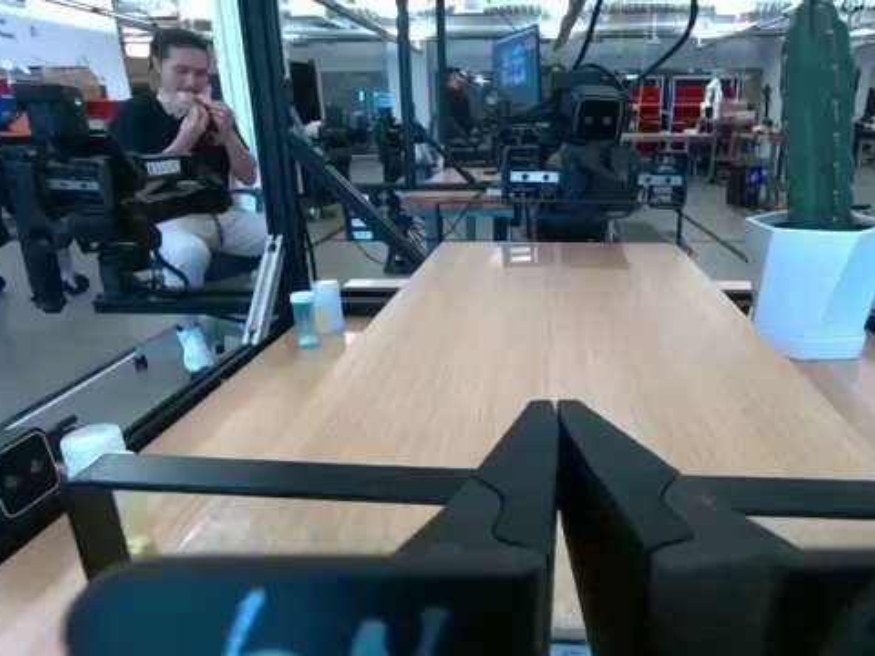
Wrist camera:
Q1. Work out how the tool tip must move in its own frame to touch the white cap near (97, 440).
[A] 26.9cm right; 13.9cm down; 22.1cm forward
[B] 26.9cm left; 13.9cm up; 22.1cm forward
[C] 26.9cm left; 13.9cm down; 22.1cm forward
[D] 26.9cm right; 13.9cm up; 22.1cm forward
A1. C

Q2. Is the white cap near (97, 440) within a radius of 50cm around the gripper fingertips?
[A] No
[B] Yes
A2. B

